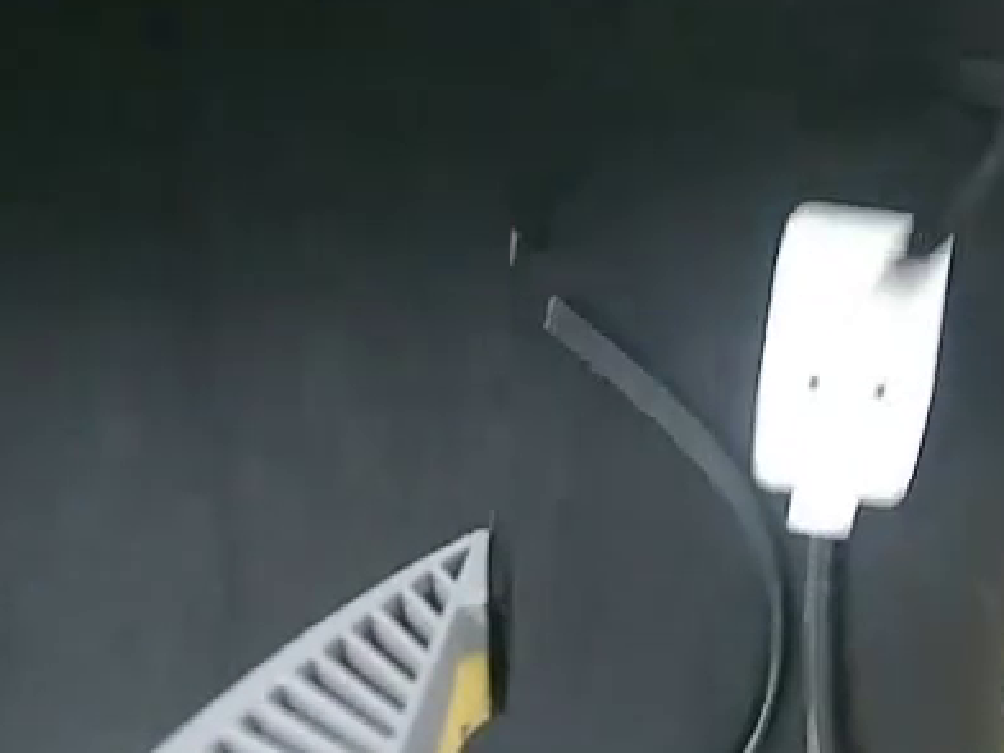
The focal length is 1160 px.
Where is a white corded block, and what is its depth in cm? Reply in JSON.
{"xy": [856, 313], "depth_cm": 20.8}
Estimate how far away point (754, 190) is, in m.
0.218
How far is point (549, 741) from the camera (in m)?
0.217
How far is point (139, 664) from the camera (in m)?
0.226
